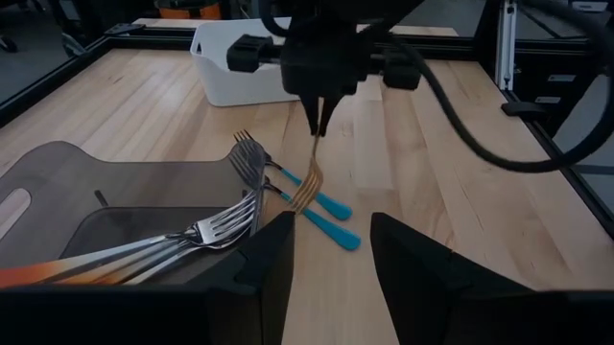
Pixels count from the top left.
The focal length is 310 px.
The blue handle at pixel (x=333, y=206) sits 206 millimeters from the gripper's fingertips.
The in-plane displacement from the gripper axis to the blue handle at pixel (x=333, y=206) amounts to 14 millimeters to the right and 81 millimeters down.
